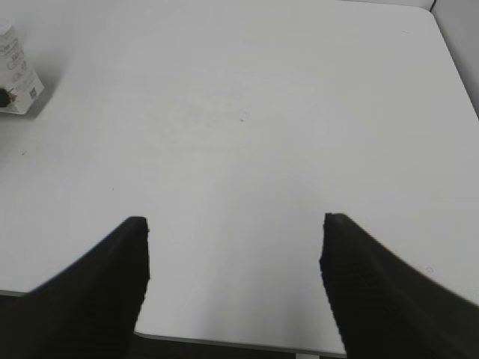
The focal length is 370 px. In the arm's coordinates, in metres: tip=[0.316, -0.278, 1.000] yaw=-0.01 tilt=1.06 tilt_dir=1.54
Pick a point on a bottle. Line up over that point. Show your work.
Bottle: at (16, 71)
Where the gripper would land: below the picture
Gap right in the picture ≈ -0.223 m
Gap up in the picture ≈ 0.268 m
Picture right, in the arm's axes = (cos(yaw), sin(yaw)) = (cos(-0.01), sin(-0.01)) = (1.000, -0.010)
Picture up, in the arm's axes = (-sin(yaw), cos(yaw)) = (0.010, 1.000)
Move = gap right * picture right + gap up * picture up = -0.223 * (1.000, -0.010) + 0.268 * (0.010, 1.000) = (-0.220, 0.270) m
New position = tip + move = (0.316, -0.278) + (-0.220, 0.270) = (0.096, -0.008) m
Length of the move = sqrt((-0.220)^2 + 0.270^2) = 0.348 m
Lined up already (within 0.02 m)? 0.348 >= 0.02, so no
